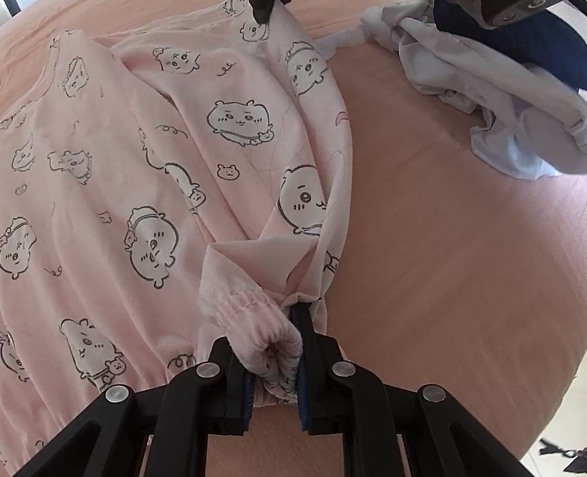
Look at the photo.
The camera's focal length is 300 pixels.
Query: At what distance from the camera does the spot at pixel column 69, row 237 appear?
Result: Close to 12.5 cm.
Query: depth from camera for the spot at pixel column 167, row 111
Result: Estimated at 16.5 cm.
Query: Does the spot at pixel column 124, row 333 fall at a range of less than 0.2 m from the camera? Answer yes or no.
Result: yes
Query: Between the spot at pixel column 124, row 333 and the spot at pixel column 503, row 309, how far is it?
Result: ~18.3 cm
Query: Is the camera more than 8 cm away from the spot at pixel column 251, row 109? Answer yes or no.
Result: yes
